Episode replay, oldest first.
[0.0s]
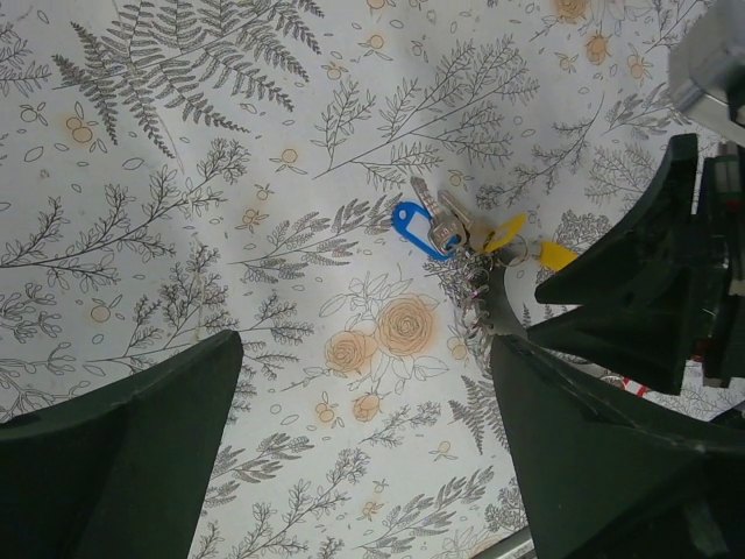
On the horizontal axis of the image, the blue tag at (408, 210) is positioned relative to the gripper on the right.
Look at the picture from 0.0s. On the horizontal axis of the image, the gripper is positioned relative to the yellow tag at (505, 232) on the left.
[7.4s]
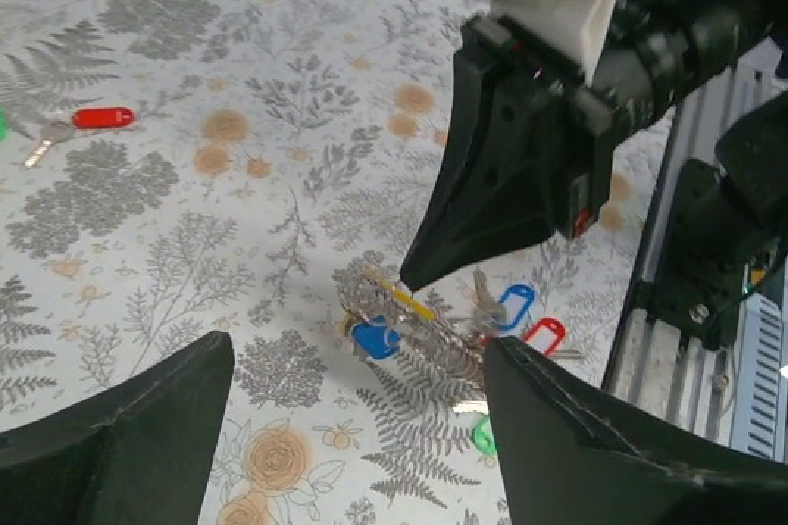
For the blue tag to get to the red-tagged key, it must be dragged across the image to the left.
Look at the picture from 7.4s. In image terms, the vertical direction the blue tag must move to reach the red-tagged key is up.
